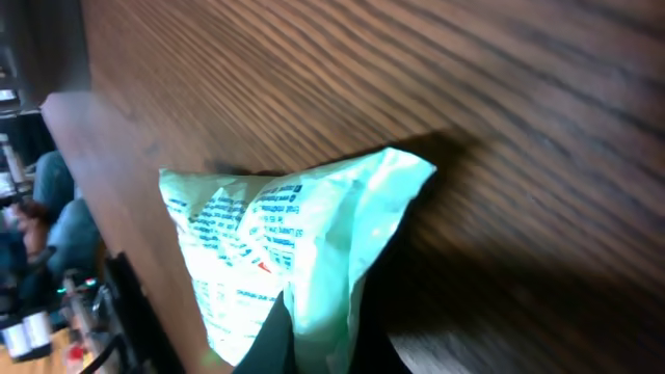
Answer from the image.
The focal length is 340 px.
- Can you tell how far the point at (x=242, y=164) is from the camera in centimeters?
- The z-distance from the camera to the point at (x=242, y=164) is 13.4 centimeters.
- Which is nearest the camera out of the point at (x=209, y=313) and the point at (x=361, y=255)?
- Comparing the point at (x=209, y=313) and the point at (x=361, y=255), the smaller distance from the camera belongs to the point at (x=361, y=255).
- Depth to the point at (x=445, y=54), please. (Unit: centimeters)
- The distance from the camera to the point at (x=445, y=54) is 6.8 centimeters.
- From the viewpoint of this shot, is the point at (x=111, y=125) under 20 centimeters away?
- Nope
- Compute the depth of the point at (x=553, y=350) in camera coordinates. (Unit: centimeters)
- The distance between the camera and the point at (x=553, y=350) comes out to 6.8 centimeters.
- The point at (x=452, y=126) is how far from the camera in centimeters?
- The point at (x=452, y=126) has a depth from the camera of 7.1 centimeters.
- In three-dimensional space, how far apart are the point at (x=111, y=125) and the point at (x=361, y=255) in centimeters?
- Measured point to point, the point at (x=111, y=125) and the point at (x=361, y=255) are 26.7 centimeters apart.
